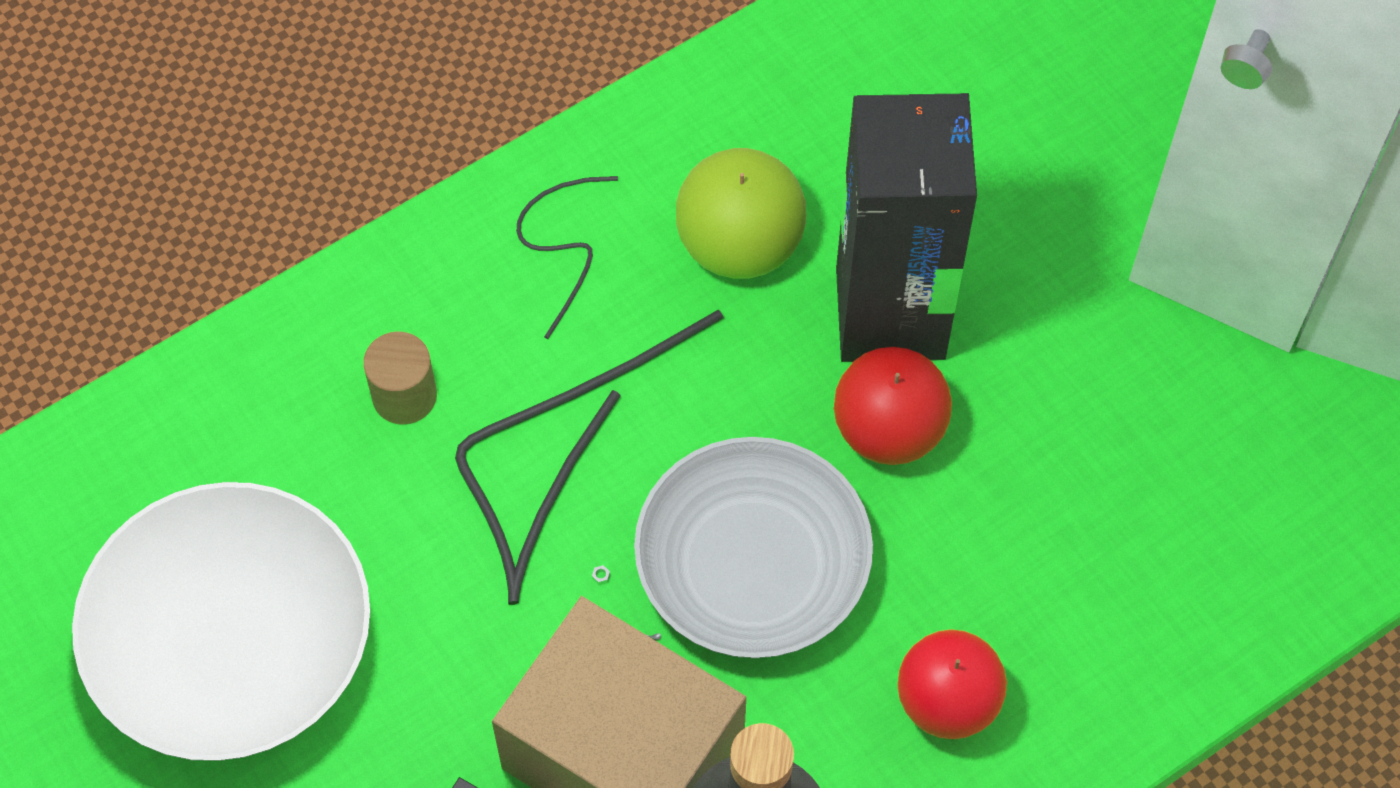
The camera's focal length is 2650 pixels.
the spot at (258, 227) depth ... 2.70 metres.
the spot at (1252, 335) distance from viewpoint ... 1.69 metres.
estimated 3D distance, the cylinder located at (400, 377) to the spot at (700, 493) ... 0.20 metres.
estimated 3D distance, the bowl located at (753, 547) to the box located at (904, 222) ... 0.23 metres.
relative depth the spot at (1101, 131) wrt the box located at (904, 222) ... 0.24 metres.
